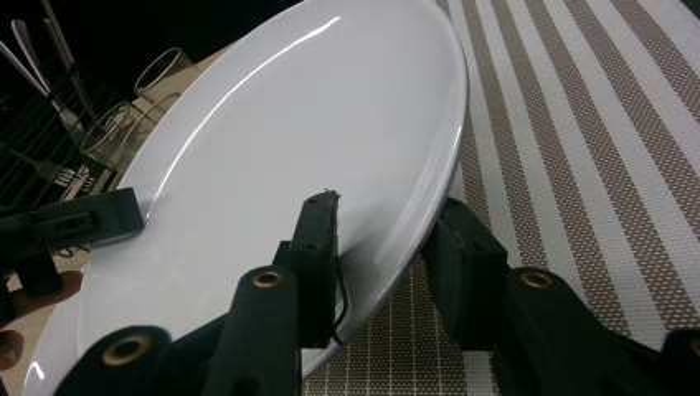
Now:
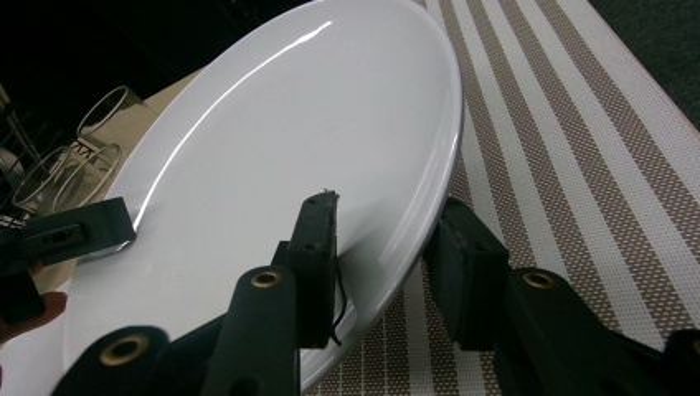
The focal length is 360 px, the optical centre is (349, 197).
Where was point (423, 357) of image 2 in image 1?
hidden
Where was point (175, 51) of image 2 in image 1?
[205, 34]
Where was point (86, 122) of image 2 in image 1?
[140, 83]
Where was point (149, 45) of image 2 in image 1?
[180, 27]
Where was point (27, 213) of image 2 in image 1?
[87, 166]
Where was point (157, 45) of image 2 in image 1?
[188, 27]
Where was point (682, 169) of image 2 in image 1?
out of view
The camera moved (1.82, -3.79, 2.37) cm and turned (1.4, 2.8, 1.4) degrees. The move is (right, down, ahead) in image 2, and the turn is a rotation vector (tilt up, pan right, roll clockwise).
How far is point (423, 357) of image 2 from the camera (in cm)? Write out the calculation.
Match in image 1: hidden, so can't triangulate
Estimated depth ≈ 17.3 cm
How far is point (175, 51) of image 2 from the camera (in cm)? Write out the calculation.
Match in image 1: (205, 34)
Lens distortion: small
With the camera's turn undone = (205, 34) rotated by (-1.4, -2.8, -1.4) degrees = (182, 45)
Parallax in x = 182 - 175 = 7 px, too small to triangulate
Estimated depth ≈ 163.5 cm
